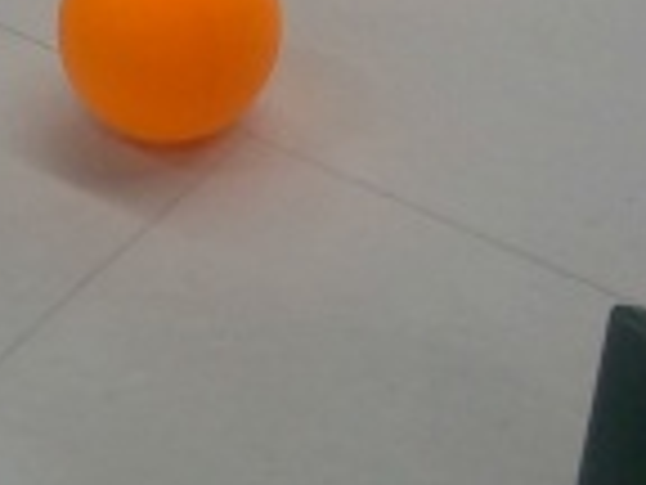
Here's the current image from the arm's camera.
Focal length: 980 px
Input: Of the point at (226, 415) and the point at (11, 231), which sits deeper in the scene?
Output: The point at (11, 231)
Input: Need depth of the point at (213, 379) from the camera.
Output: 14.9 centimeters
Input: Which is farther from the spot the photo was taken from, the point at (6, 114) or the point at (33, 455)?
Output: The point at (6, 114)
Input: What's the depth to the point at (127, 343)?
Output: 15.2 centimeters
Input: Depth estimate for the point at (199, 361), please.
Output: 15.1 centimeters
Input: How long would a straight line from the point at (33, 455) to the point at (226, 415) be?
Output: 2.9 centimeters
